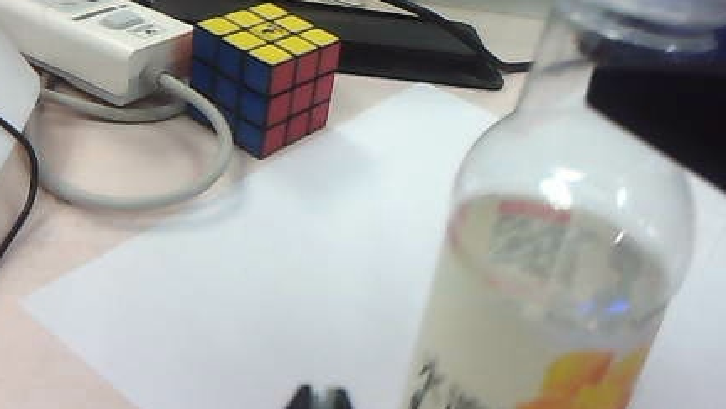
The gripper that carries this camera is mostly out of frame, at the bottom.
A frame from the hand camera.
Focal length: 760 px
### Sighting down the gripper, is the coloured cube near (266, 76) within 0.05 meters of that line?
no

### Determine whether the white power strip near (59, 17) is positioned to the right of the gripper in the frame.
no

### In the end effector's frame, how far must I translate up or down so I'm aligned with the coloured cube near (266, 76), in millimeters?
Shift 99 millimeters down.

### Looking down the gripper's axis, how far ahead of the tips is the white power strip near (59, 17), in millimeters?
Roughly 313 millimeters ahead of the tips.

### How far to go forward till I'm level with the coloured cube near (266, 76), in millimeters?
275 millimeters.

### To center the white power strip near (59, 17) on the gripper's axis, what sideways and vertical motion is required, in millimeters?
It's 174 millimeters left and 84 millimeters down.

